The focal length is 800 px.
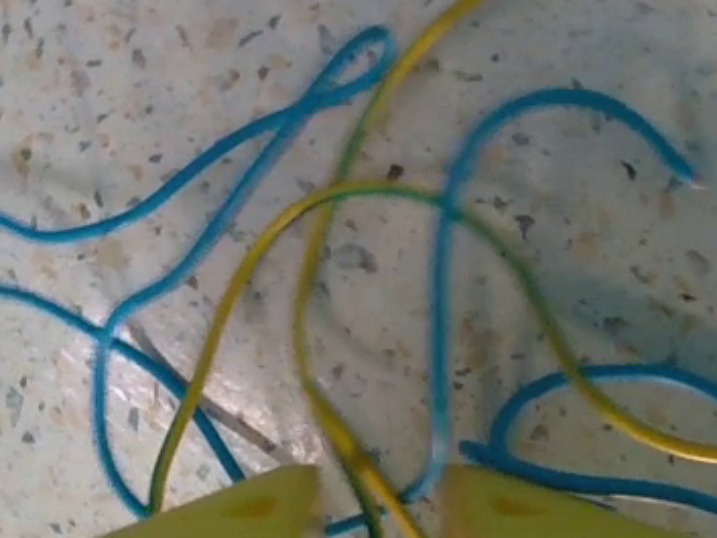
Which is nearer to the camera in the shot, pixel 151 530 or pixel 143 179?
pixel 151 530

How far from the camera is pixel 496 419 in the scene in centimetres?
10.4

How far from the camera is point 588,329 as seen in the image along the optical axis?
0.10m

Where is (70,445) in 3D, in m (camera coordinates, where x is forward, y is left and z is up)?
(0.123, 0.044, -0.027)

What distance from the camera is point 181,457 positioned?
0.385ft

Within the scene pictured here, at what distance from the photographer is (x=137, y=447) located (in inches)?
4.70

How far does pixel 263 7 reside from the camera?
0.10 metres

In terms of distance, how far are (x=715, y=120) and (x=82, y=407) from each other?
96 mm

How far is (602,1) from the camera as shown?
93 mm

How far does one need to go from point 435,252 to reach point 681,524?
45 mm

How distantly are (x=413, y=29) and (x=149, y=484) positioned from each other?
0.07 meters

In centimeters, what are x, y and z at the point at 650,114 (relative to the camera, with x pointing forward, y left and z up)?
(9.4, -3.5, 1.9)

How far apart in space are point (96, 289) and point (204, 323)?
0.059 feet

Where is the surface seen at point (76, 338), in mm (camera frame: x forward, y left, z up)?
(120, 42, -10)

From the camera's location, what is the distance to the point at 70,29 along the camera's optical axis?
114 millimetres

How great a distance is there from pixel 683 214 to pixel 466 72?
0.104ft

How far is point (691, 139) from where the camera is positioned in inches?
3.65

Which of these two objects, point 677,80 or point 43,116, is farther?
point 43,116

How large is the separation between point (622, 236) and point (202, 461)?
0.217 ft

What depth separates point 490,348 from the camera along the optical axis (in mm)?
103

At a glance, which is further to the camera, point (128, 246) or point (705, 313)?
point (128, 246)
